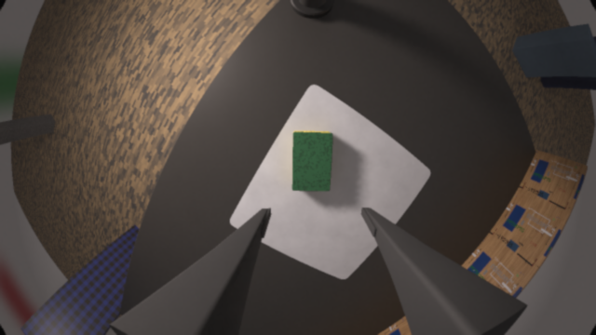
So is point (x=191, y=186) left of the fingers, or right of them? I'd say left.
What is the Euclidean distance from the gripper fingertips to the sponge? The sponge is 24 centimeters away.
Along the approach vector, what's the offset from the TCP to point (x=387, y=192)? 28 centimeters.
What 3D move, in the hand's own frame, puts the fingertips on point (x=268, y=91)? Approximately 8 centimeters to the left, 12 centimeters up and 28 centimeters forward.
Could you tell me how far to the left or right point (x=387, y=192) is from the fingers? About 18 centimeters to the right, I think.
Tell me how much farther the gripper must advance to line up with point (x=191, y=186). 28 centimeters from the fingertips.
